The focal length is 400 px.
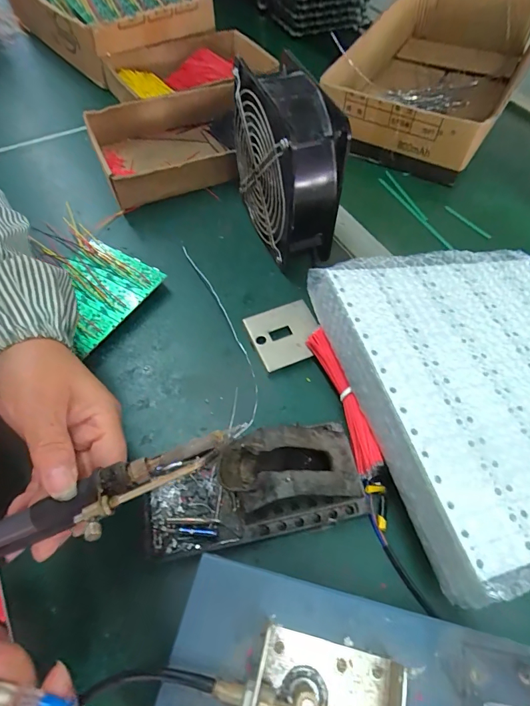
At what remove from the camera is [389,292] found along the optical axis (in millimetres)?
328

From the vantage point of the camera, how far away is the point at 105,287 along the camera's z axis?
397mm

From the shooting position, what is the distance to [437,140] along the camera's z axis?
0.475 m

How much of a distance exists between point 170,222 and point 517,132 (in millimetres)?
529

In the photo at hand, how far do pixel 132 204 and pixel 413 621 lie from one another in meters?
0.484

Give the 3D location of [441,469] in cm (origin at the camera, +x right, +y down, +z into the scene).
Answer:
(10.9, 7.2, 23.9)

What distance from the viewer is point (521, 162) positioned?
54.6cm

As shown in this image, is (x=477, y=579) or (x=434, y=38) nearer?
(x=477, y=579)

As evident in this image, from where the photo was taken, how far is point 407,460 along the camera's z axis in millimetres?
251

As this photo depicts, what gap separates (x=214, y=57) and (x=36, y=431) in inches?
25.97

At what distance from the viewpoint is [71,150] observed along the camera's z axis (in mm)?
725

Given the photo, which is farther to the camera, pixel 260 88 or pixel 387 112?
pixel 387 112

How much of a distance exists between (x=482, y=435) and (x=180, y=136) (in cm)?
54.4

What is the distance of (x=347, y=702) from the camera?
0.179m

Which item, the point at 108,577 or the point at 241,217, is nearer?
the point at 108,577

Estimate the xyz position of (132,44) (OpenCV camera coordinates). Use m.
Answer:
(-0.197, -0.460, 0.608)

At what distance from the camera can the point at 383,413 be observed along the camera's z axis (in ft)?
0.889

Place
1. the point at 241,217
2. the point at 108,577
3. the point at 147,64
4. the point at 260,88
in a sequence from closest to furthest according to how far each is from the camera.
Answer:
the point at 108,577, the point at 260,88, the point at 241,217, the point at 147,64

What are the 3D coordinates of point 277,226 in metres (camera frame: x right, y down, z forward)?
(0.012, -0.123, 0.390)

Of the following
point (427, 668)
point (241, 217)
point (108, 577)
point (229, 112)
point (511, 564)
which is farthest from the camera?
point (229, 112)

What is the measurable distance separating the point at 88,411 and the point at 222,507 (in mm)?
119

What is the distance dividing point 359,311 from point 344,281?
31mm

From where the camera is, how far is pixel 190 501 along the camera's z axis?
293 mm
